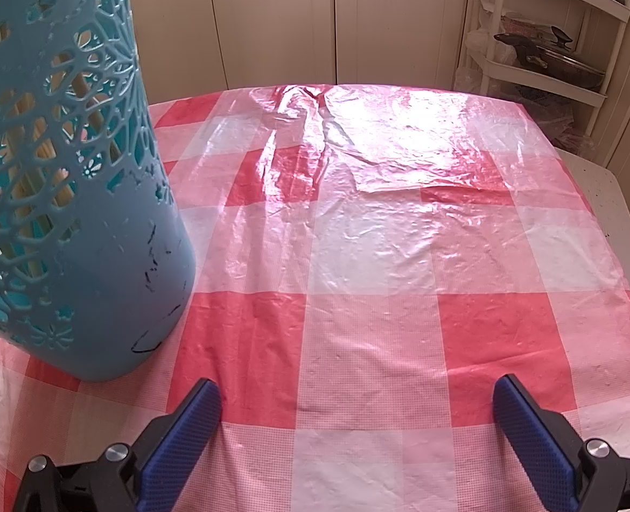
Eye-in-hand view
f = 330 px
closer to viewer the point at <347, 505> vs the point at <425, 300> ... the point at <347, 505>
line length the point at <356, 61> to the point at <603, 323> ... 114.0 centimeters
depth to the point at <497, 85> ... 60.7 centimeters
